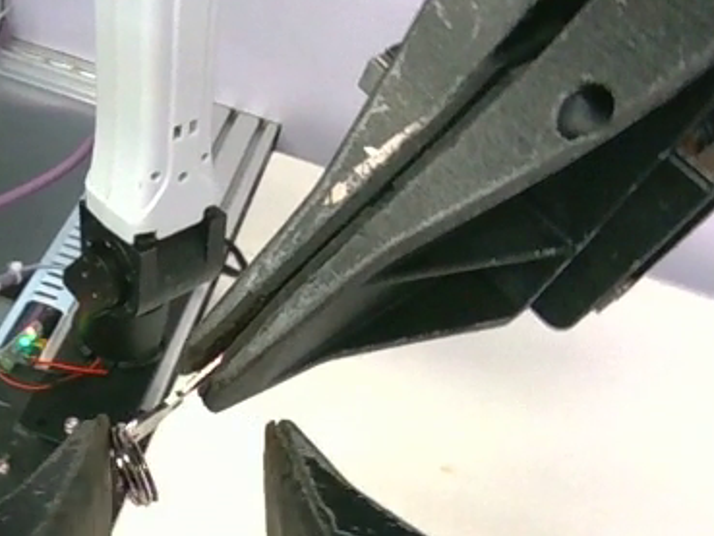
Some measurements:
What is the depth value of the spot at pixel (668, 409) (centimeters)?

The camera is 71.5 centimeters from the spot at pixel (668, 409).

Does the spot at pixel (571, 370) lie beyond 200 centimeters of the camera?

No.

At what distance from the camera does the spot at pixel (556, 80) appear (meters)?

Roughly 0.145 meters from the viewpoint.

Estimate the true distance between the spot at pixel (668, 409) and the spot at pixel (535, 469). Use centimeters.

Around 14.8 centimeters, point to point.

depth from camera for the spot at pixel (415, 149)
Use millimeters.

Depth: 152 millimeters.

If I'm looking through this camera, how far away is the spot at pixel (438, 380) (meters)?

Maybe 0.663 meters.

